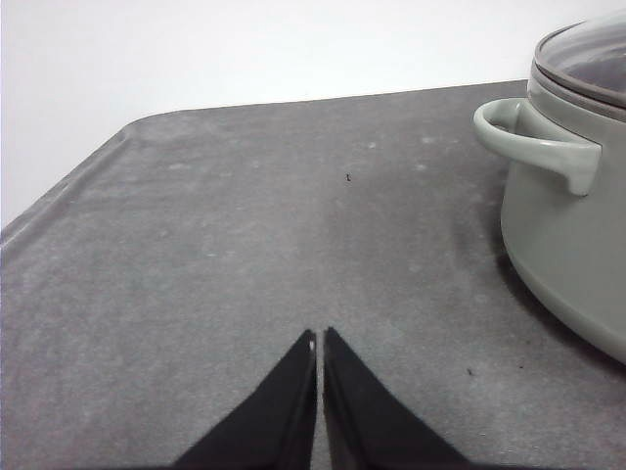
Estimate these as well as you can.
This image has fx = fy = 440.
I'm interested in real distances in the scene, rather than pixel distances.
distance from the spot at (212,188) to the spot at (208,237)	101 mm.
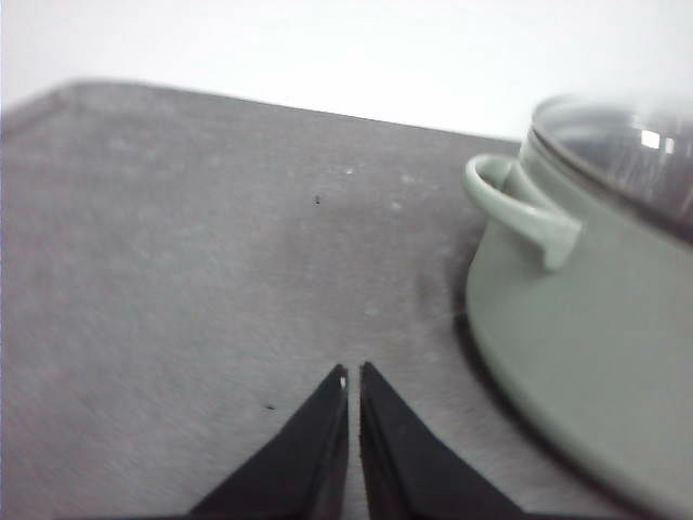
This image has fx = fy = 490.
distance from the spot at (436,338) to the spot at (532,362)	90 mm.
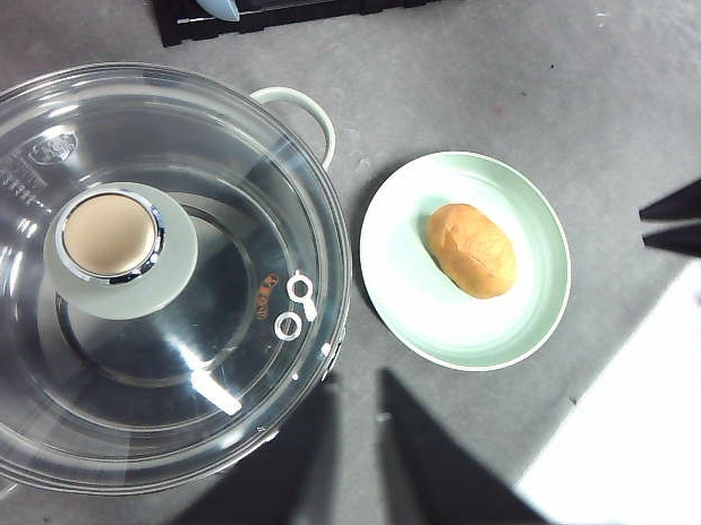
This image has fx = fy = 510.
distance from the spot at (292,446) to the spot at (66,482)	231 mm.
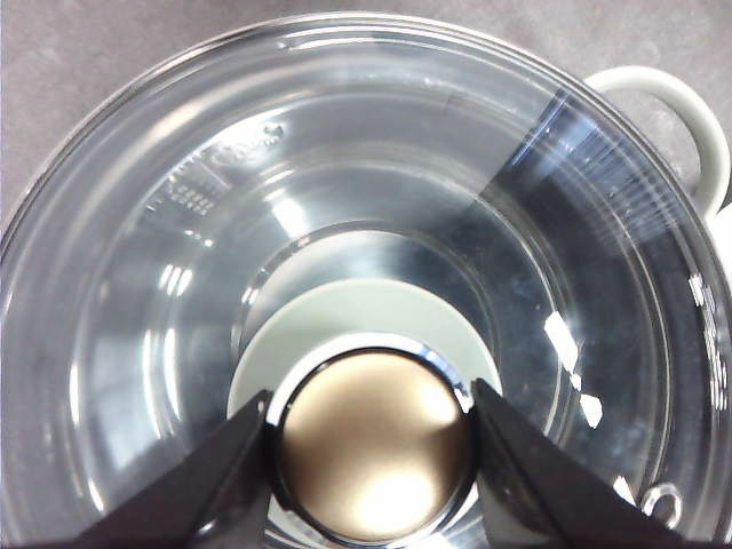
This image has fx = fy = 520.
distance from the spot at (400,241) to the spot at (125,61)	195 mm.
